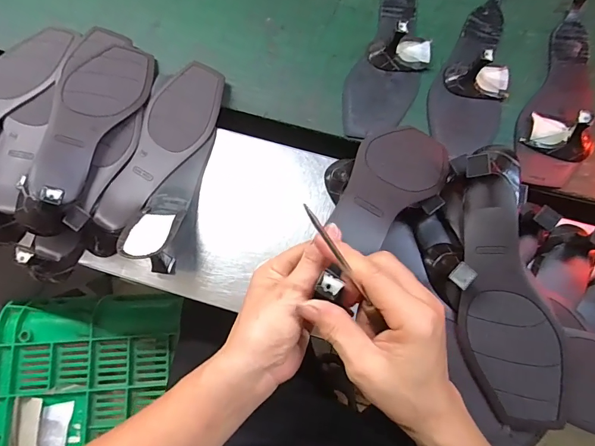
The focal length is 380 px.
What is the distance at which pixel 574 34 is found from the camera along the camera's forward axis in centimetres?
47.2

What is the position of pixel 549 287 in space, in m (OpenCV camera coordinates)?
(0.255, 0.065, 0.369)

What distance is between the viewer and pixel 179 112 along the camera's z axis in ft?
1.531

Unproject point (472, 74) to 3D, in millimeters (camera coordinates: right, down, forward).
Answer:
(213, -180, 453)

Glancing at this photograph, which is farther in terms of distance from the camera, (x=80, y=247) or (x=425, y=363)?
(x=80, y=247)

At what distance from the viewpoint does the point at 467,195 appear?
0.370 meters

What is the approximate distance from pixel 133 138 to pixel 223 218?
0.462ft

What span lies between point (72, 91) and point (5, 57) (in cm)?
12.6

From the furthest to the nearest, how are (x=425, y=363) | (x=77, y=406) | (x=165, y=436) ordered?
(x=77, y=406)
(x=165, y=436)
(x=425, y=363)

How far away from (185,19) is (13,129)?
25.5 cm

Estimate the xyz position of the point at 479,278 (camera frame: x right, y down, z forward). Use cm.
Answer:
(17.6, 5.4, 35.5)

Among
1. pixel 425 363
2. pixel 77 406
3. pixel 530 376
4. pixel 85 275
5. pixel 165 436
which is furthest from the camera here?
pixel 85 275

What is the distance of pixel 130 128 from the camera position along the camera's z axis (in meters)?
0.457

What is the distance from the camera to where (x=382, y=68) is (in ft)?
1.583

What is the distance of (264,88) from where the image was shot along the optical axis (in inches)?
19.47

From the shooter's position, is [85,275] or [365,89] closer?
[365,89]

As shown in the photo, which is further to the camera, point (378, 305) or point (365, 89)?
point (365, 89)

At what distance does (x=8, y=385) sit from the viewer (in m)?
0.615

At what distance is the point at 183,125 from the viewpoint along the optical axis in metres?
0.460

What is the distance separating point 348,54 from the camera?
1.643 ft

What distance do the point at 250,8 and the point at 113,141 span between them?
262 mm

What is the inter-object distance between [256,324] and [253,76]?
1.160 ft

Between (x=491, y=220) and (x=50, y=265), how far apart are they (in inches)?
17.93
